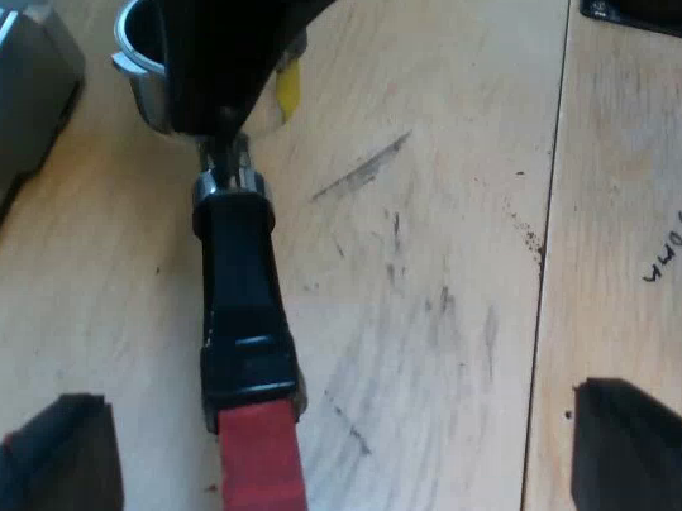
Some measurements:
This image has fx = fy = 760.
How distant is the point at (339, 380) from the point at (527, 124) in inches? 7.1
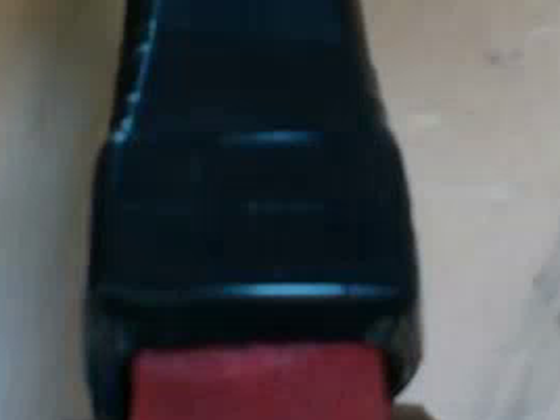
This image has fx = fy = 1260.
How distant is the handle at (243, 11) from the point at (174, 103) in inches? 0.5
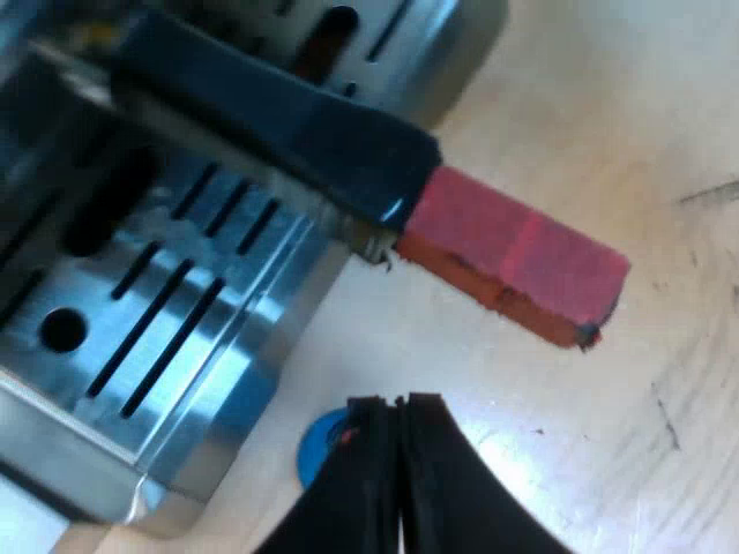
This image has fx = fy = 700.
How distant is the point at (248, 399) from the point at (418, 200) in inches? 6.7
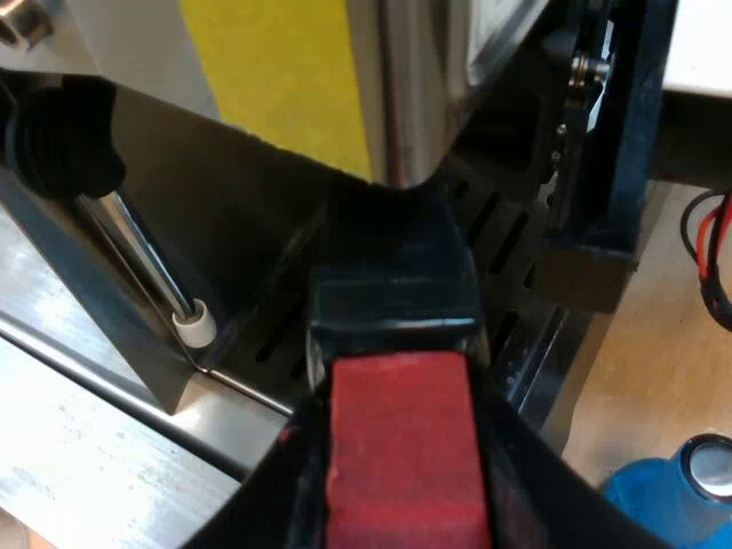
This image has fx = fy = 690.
How distant is the slotted drip tray at (503, 228) from the blue tamper at (675, 492) in inches? 4.9
